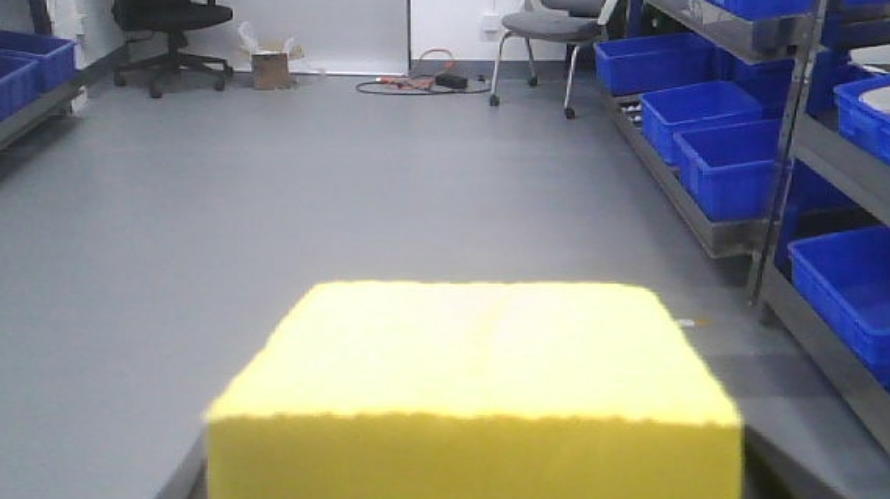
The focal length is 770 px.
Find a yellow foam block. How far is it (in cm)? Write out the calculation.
Pixel: (475, 468)
Opposite edges: (206, 474), (742, 474)
Span in pixels = 742 - 206 = 536 px
True span ~ 5.1 cm
Distance from the camera = focal length * true span / span in pixels = 770 * 5.1 / 536 = 7.3 cm
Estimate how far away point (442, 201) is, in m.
2.896
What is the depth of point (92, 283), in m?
2.267
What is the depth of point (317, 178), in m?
3.094
